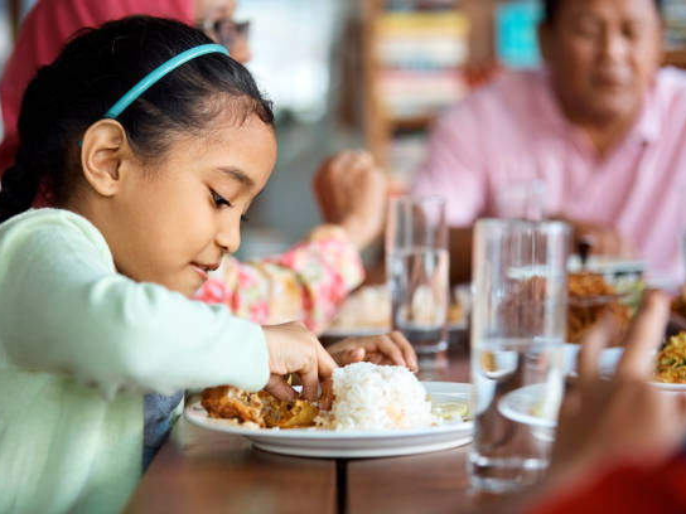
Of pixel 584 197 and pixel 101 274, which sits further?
pixel 584 197

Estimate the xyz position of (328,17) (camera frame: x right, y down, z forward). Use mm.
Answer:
(-89, -1473, 5728)

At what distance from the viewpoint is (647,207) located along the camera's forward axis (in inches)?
117

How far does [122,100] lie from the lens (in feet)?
3.82

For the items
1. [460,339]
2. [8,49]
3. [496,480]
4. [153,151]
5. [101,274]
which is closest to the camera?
[496,480]

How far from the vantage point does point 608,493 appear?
50 cm

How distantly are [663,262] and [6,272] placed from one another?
236 cm

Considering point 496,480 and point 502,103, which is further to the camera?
point 502,103

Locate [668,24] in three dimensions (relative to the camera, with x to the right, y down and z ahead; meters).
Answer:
(1.47, -1.05, 4.21)

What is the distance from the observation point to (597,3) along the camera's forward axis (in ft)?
8.98

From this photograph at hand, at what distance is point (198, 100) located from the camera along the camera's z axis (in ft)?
3.88

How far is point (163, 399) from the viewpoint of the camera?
3.67 feet

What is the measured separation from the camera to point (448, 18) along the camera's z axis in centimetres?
451

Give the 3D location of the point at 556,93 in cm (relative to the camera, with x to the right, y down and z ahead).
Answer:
(71, -54, 309)

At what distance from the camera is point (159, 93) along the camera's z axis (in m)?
1.17

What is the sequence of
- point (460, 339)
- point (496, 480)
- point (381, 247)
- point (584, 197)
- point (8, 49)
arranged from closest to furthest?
point (496, 480) < point (460, 339) < point (584, 197) < point (381, 247) < point (8, 49)

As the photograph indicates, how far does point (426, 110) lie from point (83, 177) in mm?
3547

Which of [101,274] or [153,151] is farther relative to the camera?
[153,151]

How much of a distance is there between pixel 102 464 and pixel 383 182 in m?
1.02

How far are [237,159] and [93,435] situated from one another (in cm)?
38

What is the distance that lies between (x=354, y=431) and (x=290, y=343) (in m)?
0.16

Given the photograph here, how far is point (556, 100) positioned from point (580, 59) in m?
0.28

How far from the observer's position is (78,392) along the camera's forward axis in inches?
40.0
